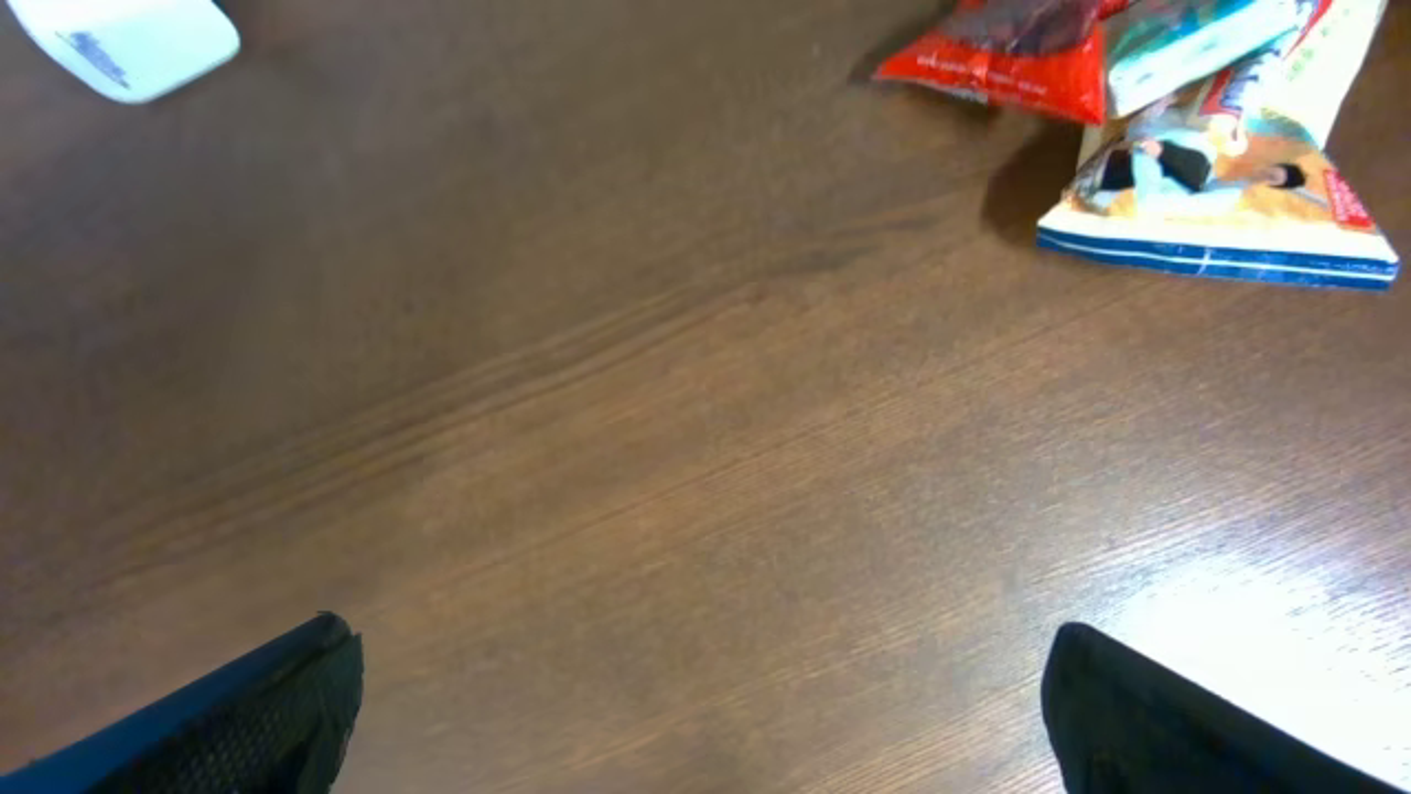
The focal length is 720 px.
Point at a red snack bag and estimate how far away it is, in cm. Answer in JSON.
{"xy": [1010, 51], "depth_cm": 32.9}
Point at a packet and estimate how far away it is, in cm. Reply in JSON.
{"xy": [1198, 199], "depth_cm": 30.1}
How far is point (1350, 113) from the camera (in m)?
0.357
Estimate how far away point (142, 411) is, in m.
0.400
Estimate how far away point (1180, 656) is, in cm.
32.6
